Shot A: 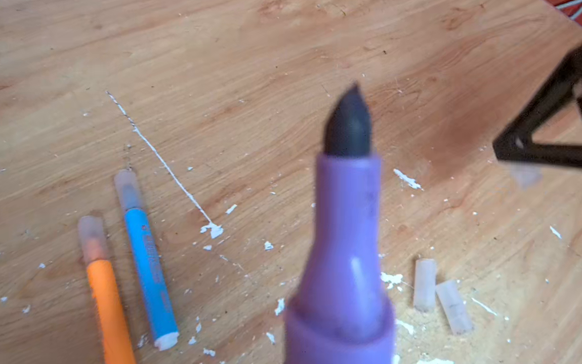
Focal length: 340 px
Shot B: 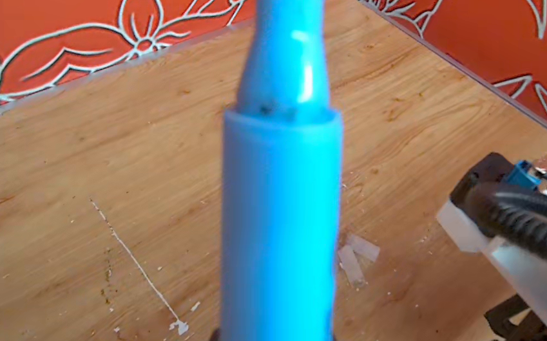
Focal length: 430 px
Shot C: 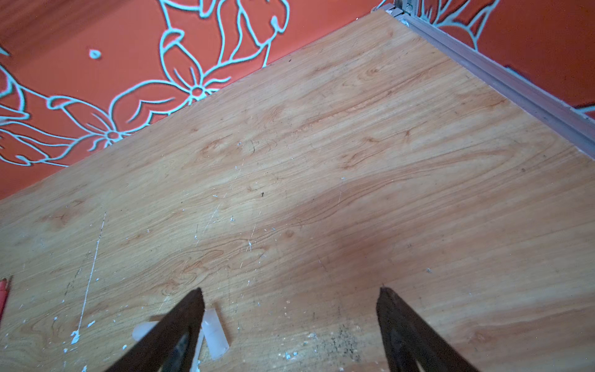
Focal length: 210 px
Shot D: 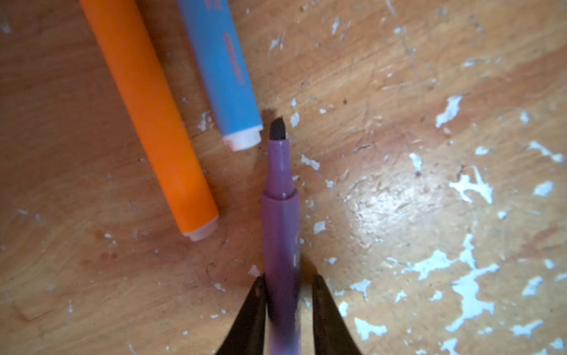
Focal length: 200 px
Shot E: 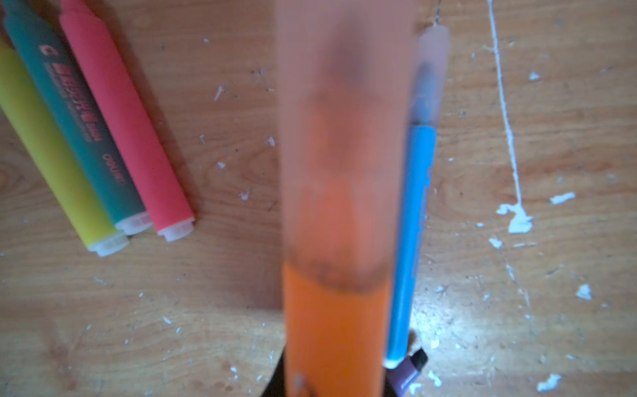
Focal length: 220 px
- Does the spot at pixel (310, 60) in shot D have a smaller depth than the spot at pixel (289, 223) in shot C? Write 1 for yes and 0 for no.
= 1
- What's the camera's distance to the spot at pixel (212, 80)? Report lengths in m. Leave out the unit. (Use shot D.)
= 0.065
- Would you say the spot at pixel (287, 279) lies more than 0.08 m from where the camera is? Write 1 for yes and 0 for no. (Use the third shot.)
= 1
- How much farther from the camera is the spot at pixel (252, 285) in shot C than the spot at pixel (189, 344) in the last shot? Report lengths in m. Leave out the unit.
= 0.092
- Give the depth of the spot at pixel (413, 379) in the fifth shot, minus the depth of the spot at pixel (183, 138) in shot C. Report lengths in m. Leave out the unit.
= -0.281
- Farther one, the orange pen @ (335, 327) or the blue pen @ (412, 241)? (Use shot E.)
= blue pen
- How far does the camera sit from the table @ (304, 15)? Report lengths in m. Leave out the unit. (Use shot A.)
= 0.412
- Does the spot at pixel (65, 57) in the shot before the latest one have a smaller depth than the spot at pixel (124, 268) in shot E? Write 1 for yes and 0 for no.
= 1
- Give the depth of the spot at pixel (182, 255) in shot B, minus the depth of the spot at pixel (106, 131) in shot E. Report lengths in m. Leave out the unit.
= 0.357
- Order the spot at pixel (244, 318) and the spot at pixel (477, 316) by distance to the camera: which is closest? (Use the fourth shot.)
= spot at pixel (244, 318)
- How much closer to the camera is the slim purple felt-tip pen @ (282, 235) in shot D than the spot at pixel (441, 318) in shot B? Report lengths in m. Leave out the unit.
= 0.366
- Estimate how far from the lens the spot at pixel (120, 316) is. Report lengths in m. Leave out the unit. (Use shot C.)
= 0.239
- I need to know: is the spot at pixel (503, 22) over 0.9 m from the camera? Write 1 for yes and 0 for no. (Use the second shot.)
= 0
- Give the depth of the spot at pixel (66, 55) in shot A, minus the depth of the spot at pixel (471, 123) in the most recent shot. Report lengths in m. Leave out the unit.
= 0.263
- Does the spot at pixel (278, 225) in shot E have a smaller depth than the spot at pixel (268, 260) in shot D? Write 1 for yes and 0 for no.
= 0
